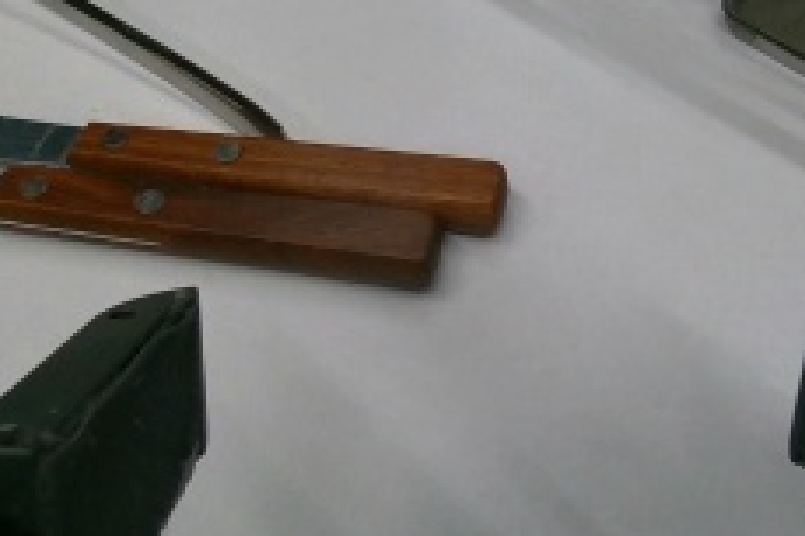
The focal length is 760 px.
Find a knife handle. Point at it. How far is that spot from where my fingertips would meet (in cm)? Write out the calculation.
Where the fingertips would meet: pixel (483, 317), depth ≈ 11.2 cm
Knife handle: pixel (453, 187), depth ≈ 16.1 cm
Ahead = object depth − fingertip depth = 16.1 − 11.2 = 4.9 cm
Right of the fingertips ≈ -0.2 cm
Down from the fingertips ≈ -2.5 cm
Straight-line distance = √(ahead² + right² + down²) = √(4.9² + (-0.2)² + (-2.5)²) = 5.5 cm
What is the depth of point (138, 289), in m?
0.157
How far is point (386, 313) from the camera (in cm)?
15.3
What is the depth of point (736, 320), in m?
0.152
